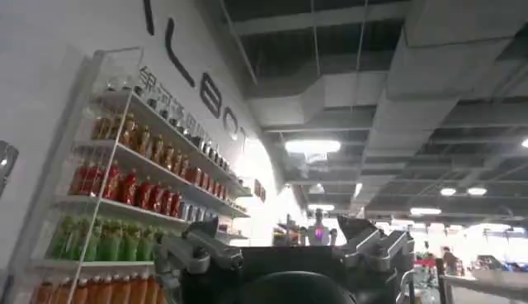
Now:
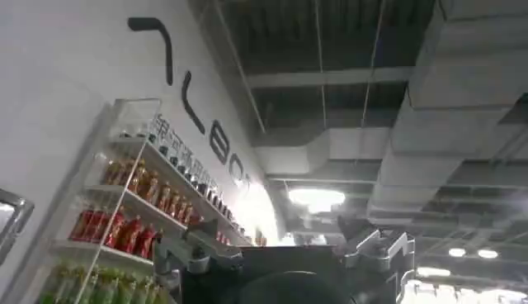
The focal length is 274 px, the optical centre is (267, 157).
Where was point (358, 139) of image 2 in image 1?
[353, 85]
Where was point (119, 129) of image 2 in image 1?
[102, 83]
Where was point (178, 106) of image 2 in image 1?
[164, 58]
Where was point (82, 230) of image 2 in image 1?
[80, 184]
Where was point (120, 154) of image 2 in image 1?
[107, 108]
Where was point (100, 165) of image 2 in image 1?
[88, 121]
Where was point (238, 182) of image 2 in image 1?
[233, 135]
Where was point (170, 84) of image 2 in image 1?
[152, 34]
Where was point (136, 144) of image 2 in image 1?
[122, 97]
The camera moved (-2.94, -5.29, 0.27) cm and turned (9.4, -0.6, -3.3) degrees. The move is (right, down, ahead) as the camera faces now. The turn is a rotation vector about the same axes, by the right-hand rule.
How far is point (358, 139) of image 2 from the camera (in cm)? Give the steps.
In image 1: (353, 85)
Lens distortion: small
With the camera's turn undone = (353, 85) rotated by (-9.4, 0.6, 3.3) degrees = (356, 136)
Shift in y = 136 - 139 = -3 px, too small to triangulate
Estimated depth ≈ 495.8 cm
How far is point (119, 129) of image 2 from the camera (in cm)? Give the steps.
In image 1: (102, 83)
Lens distortion: small
With the camera's turn undone = (102, 83) rotated by (-9.4, 0.6, 3.3) degrees = (114, 121)
Shift in y = 121 - 129 = -8 px, too small to triangulate
Estimated depth ≈ 168.3 cm
